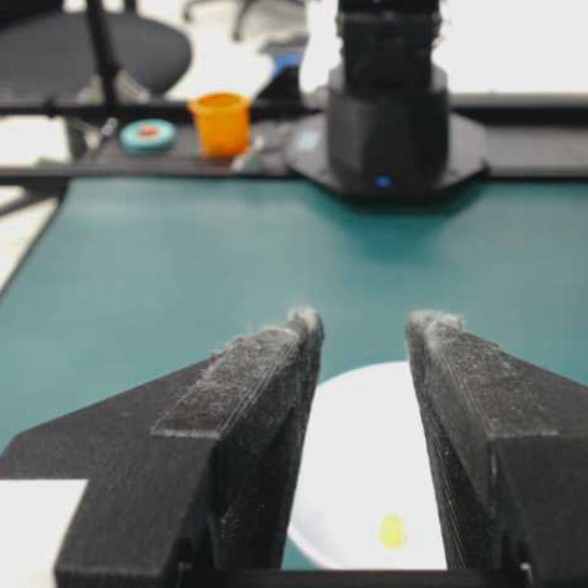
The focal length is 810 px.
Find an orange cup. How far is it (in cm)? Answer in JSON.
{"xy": [219, 112], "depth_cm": 82.6}
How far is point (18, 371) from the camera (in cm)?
57.9
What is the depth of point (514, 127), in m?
0.921
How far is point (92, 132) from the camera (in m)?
0.979
